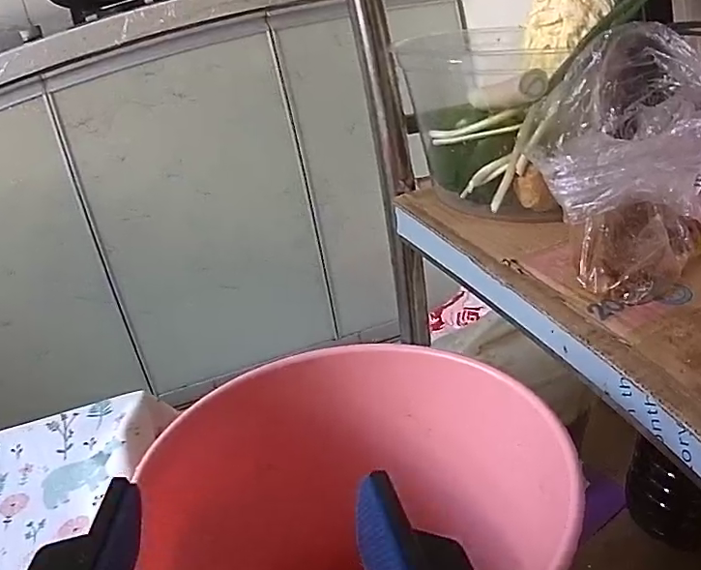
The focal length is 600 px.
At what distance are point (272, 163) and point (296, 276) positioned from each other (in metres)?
0.230

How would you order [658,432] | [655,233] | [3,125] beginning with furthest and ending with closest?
[3,125] → [655,233] → [658,432]

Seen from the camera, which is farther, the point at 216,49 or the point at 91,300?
the point at 91,300

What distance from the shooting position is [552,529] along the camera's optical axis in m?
0.253

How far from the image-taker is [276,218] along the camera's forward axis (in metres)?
1.100

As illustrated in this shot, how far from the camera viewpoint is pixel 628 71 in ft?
1.373

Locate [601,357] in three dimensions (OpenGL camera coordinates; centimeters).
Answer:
(15.7, -4.1, -34.5)

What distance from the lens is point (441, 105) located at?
51.2 centimetres

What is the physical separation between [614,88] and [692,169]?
10.6 cm

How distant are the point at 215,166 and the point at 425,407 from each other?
77.4 cm

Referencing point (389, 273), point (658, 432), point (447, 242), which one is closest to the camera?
point (658, 432)

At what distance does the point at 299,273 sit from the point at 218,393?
823mm

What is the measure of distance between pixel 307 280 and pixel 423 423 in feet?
2.694

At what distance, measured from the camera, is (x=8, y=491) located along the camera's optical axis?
33.8 cm

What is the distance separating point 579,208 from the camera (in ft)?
1.242

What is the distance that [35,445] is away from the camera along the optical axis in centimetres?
36.7

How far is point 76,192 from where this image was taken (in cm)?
94.9

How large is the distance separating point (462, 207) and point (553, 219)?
0.086 metres

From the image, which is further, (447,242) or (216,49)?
(216,49)

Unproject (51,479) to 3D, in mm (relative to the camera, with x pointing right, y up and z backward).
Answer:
(-196, -128, -344)

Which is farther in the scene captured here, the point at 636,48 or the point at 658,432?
the point at 636,48

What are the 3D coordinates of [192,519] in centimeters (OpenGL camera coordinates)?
(-8.8, -13.4, -31.5)

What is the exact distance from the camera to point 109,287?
1033mm
